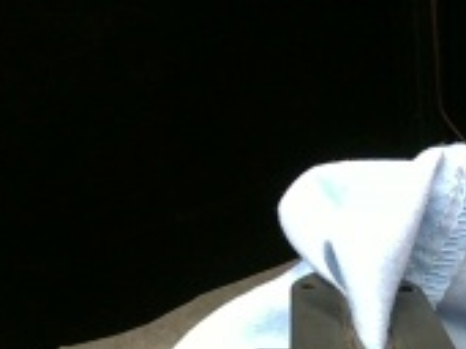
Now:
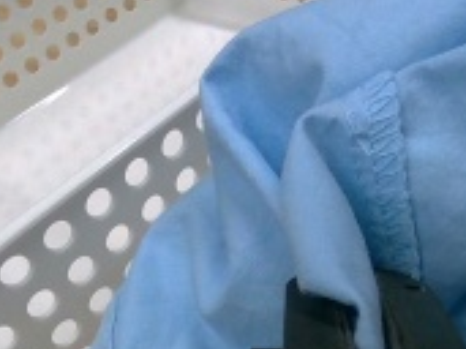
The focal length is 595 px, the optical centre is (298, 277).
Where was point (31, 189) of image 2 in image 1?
out of view
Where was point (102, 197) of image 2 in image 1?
out of view
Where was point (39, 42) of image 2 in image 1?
out of view
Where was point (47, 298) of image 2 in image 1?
out of view
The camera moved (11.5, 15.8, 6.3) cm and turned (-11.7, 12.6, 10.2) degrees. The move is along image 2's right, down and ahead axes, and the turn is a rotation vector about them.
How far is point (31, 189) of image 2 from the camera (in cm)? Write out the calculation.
Match in image 1: out of view, so can't triangulate
Estimated depth ≈ 29.5 cm
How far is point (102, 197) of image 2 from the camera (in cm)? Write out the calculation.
Match in image 1: out of view, so can't triangulate
Estimated depth ≈ 16.8 cm
